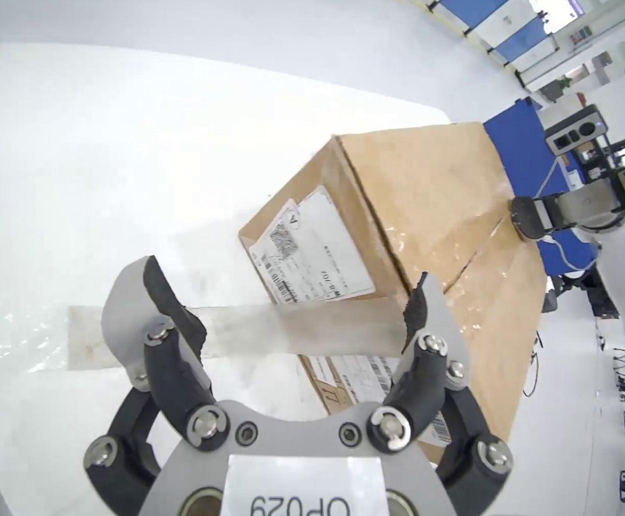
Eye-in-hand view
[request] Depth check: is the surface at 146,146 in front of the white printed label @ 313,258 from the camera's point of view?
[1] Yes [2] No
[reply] [2]
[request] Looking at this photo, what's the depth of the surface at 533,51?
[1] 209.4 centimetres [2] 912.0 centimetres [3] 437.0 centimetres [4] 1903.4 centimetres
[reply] [3]
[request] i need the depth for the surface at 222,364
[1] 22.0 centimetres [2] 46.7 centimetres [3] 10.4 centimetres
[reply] [1]
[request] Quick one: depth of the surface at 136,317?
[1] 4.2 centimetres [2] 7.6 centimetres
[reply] [2]
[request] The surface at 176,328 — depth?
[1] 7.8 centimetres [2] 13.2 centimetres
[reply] [1]
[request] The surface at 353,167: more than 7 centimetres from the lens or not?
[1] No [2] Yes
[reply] [2]
